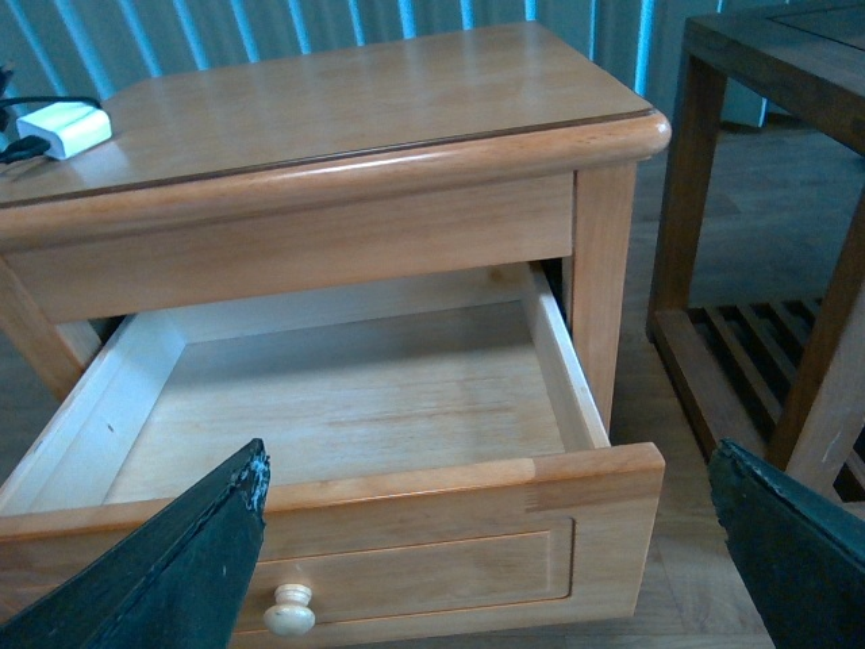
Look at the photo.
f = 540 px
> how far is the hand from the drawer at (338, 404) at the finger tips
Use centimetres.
34 cm, roughly.
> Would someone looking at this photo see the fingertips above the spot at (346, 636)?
Yes.
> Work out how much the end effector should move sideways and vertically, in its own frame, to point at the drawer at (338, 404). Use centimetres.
Move the gripper 8 cm left and 20 cm down.
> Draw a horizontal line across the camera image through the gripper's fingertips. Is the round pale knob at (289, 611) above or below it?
The round pale knob at (289, 611) appears below the gripper's fingertips in the camera image.
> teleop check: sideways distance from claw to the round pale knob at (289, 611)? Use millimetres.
Roughly 78 mm left.
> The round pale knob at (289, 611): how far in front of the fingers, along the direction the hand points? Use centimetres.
8 cm ahead.
